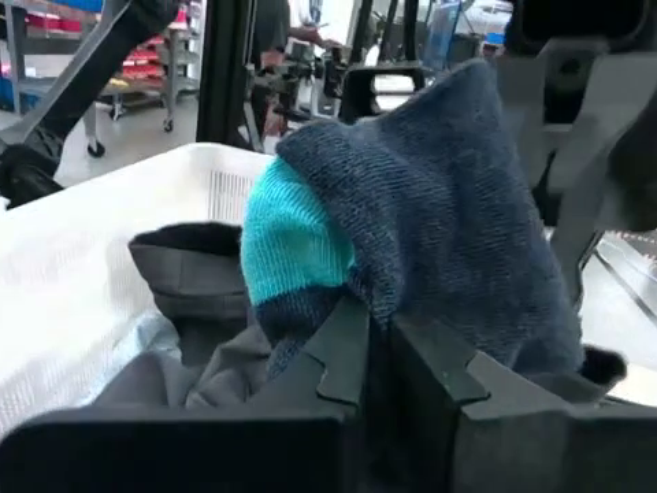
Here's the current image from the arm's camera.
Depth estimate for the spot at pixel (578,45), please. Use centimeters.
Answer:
16.6
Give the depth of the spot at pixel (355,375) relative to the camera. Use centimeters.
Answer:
6.7
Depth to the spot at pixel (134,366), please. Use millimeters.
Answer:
233
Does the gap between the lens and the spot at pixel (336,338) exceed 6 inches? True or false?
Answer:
false
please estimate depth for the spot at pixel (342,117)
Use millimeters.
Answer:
202
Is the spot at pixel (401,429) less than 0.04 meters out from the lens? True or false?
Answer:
false
